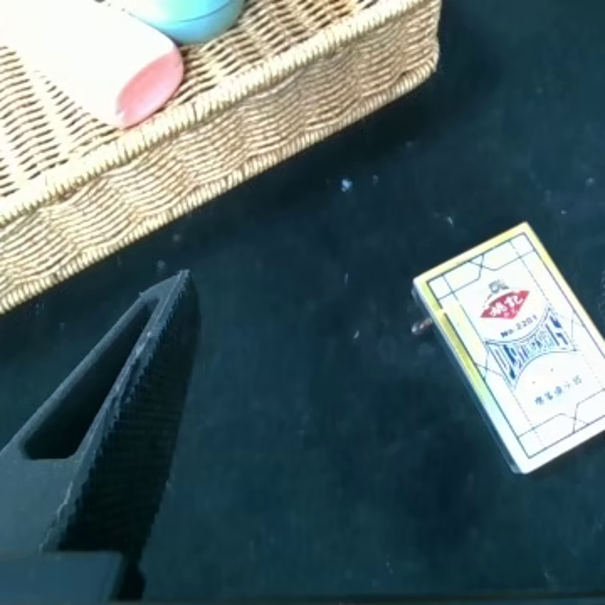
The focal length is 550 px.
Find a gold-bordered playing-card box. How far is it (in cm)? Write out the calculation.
Location: (543, 372)
Endpoints: (473, 249), (580, 442)
Span in pixels = √((580 - 473)² + (442 - 249)²) = 221 px
Actual span ≈ 9.5 cm
Depth = focal length × actual span / span in pixels = 550 × 9.5 / 221 = 23.6 cm
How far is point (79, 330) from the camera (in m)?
0.27
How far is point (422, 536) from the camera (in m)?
0.23
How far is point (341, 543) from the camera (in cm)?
23.5
